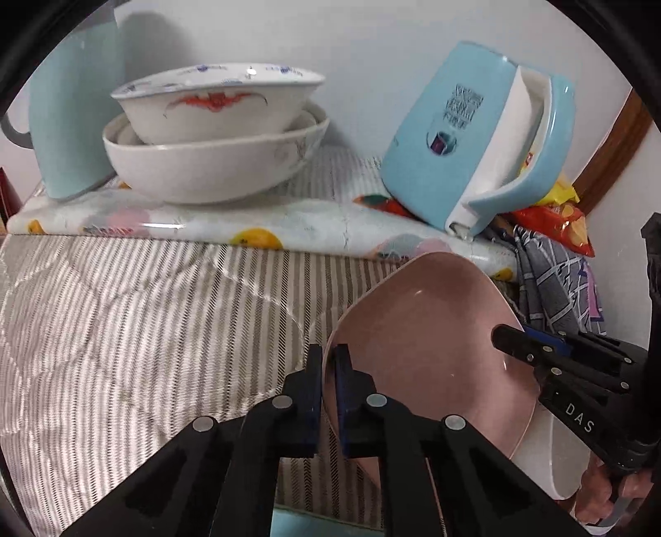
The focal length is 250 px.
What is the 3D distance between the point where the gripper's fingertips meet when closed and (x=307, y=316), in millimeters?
43

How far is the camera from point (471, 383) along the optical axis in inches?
6.10

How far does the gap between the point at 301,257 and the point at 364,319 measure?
7.6cm

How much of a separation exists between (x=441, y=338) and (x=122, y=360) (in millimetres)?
214

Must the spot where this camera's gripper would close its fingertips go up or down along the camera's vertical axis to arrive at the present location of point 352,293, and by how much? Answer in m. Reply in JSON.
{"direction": "up", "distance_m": 0.030}

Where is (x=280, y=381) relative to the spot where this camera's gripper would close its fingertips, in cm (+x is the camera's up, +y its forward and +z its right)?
(-2.2, 1.3, -2.7)

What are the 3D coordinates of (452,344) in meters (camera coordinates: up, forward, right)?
(-0.041, 0.162, 0.090)

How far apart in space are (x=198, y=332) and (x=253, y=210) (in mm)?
95

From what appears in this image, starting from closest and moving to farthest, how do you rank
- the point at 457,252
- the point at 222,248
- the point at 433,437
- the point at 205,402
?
the point at 433,437 < the point at 205,402 < the point at 222,248 < the point at 457,252

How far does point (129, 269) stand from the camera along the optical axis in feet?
0.486

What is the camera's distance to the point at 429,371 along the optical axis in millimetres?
154

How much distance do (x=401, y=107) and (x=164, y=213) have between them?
299 millimetres

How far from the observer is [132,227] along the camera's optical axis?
5.74 inches

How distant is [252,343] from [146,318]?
7.6 cm

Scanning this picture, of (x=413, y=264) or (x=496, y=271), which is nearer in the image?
(x=413, y=264)

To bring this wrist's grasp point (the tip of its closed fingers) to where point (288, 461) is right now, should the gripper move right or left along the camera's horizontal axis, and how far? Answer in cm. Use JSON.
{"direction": "left", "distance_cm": 2.1}

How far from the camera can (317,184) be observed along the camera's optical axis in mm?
242

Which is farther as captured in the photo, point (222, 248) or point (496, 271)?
point (496, 271)

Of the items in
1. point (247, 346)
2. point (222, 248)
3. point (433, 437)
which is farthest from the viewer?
point (222, 248)

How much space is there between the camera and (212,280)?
6.41 inches

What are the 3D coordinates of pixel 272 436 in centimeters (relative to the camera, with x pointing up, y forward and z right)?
(-4.3, 6.3, -1.6)

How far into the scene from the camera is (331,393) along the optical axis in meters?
0.104

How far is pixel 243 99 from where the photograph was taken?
110 millimetres

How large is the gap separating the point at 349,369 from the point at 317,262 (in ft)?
0.364

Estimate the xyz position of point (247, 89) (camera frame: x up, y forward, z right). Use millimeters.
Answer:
(110, 105, -44)

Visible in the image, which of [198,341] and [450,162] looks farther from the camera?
[450,162]

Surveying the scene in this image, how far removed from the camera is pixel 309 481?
114 millimetres
